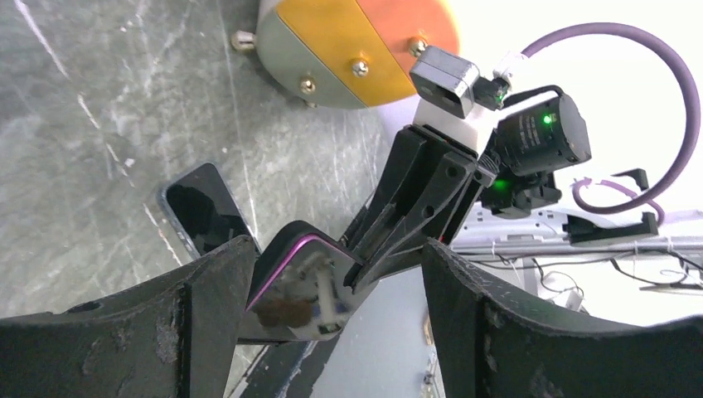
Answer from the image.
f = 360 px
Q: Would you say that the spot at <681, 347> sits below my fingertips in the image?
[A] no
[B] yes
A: B
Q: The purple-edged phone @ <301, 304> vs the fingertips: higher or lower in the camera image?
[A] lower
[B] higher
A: A
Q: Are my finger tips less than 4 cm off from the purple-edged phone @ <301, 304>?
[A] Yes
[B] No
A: B
